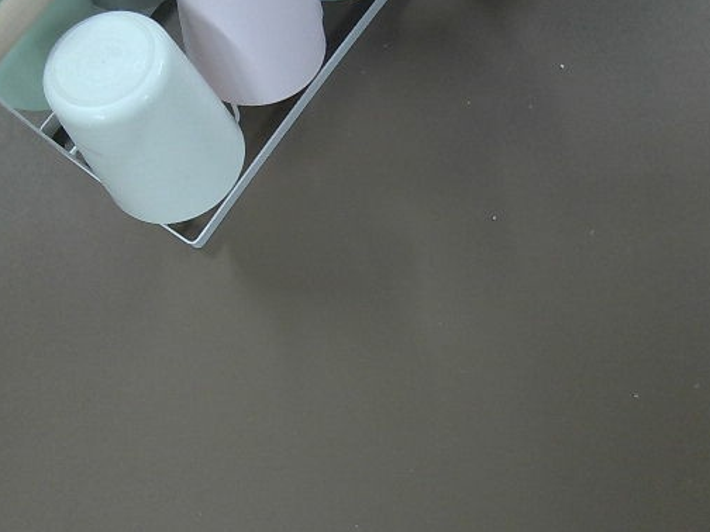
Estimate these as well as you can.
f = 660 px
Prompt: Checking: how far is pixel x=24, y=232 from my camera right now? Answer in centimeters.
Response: About 42.1 cm.

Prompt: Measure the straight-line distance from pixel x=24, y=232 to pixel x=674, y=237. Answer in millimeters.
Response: About 412 mm.

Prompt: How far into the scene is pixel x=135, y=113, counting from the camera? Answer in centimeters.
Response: About 26.8 cm.

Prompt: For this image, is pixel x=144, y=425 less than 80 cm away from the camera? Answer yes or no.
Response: Yes.

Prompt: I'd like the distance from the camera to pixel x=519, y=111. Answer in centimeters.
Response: About 42.6 cm.

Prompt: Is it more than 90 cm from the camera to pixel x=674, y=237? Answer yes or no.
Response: No.

